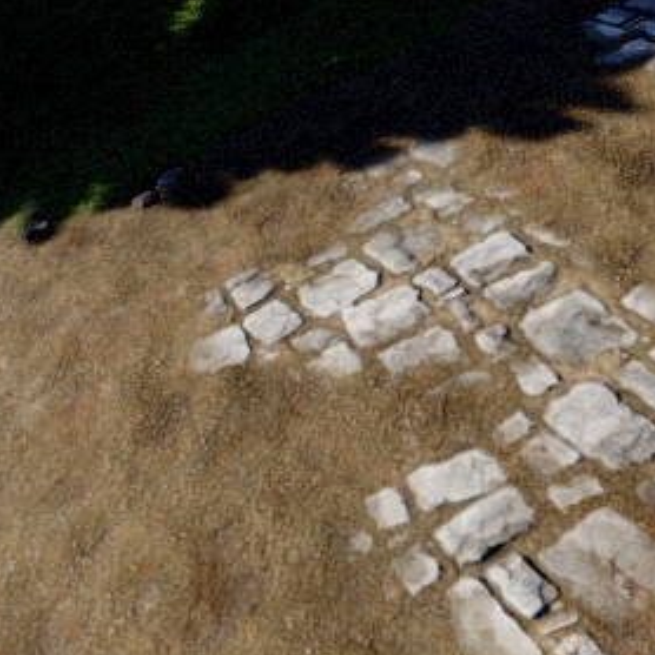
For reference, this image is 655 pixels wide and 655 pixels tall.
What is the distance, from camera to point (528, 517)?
9.80 feet

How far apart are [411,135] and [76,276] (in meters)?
2.32

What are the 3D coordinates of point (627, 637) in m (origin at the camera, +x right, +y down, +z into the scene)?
(0.91, 0.95, 2.65)

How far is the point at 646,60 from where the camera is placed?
4.74 m

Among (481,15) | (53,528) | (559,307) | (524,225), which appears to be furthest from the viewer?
(481,15)

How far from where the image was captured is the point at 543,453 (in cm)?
316

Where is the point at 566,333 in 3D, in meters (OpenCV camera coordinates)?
(1.01, 0.01, 3.55)

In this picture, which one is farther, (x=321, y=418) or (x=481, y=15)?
(x=481, y=15)

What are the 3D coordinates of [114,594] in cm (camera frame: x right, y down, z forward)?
(-90, 109, 311)

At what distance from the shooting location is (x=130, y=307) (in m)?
4.27

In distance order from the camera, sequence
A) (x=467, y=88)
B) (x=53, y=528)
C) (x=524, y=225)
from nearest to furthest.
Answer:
(x=53, y=528), (x=524, y=225), (x=467, y=88)

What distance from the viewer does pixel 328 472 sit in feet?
10.8

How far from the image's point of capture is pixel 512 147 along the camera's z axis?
4.53 meters

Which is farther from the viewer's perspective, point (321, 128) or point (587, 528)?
point (321, 128)

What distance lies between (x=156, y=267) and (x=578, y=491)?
261 centimetres

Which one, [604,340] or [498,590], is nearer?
[498,590]

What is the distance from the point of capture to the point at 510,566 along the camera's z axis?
2873 millimetres

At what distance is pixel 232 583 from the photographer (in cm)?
303

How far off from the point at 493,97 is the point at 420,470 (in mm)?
2745

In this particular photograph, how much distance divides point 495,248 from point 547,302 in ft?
1.47

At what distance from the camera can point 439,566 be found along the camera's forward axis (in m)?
2.92

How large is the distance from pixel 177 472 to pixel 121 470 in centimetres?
31

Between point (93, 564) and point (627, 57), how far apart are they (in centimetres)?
418
